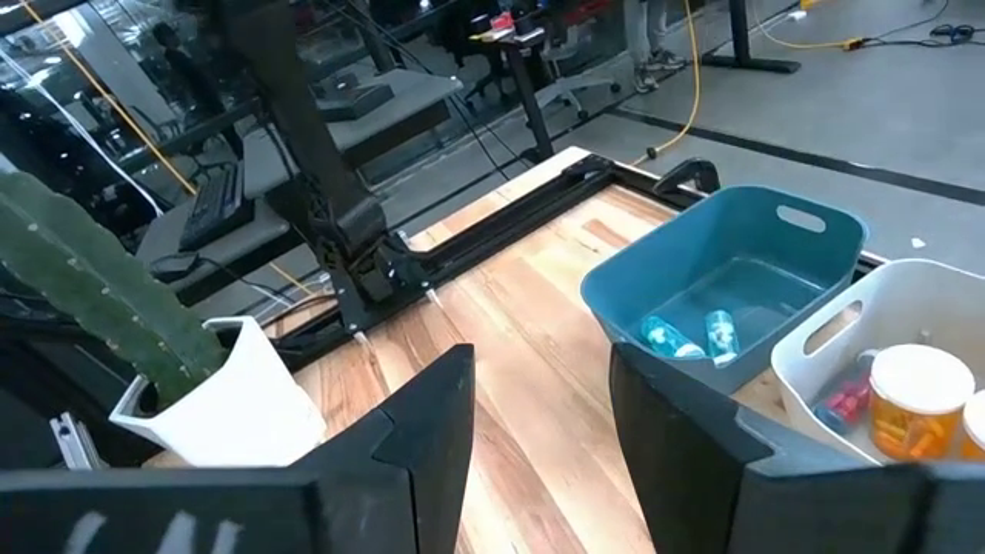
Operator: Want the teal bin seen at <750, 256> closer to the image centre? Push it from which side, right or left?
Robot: right
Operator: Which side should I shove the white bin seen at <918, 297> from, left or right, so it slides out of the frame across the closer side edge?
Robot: left
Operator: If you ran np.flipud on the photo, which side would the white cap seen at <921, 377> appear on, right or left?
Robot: right
